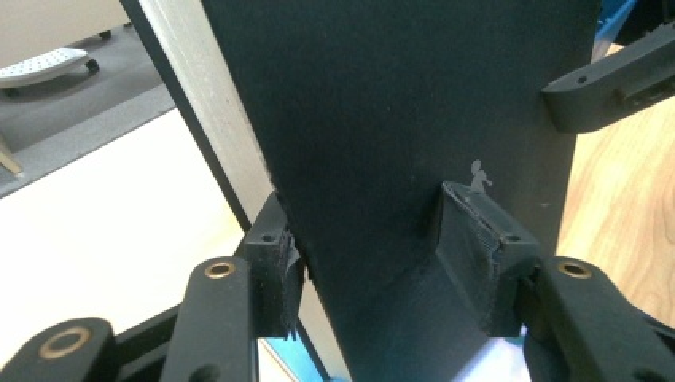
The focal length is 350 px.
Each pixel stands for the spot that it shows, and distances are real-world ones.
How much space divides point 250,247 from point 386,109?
0.04 meters

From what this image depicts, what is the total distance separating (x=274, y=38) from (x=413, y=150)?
45 millimetres

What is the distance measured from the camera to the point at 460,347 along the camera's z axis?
0.569ft

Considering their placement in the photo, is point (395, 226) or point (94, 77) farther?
point (94, 77)

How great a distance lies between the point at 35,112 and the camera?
142.9cm

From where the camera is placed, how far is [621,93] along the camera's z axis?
11.5 cm

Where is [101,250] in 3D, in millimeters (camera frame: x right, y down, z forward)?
(-198, 50, 286)

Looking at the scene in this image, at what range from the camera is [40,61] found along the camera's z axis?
1.45m

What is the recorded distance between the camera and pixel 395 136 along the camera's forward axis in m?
0.09

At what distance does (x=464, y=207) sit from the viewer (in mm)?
85

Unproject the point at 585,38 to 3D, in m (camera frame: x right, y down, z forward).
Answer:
(0.098, -0.061, 0.137)

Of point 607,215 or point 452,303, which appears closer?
point 452,303

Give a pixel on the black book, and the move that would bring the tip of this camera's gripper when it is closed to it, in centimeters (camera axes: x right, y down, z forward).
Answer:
(398, 118), offset (0.5, -2.5, -2.9)

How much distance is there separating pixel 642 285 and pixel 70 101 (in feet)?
6.21

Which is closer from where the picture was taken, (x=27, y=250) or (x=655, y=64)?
(x=655, y=64)

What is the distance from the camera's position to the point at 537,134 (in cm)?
14.4

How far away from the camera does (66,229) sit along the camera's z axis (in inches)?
11.88

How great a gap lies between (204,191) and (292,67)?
28.2 cm
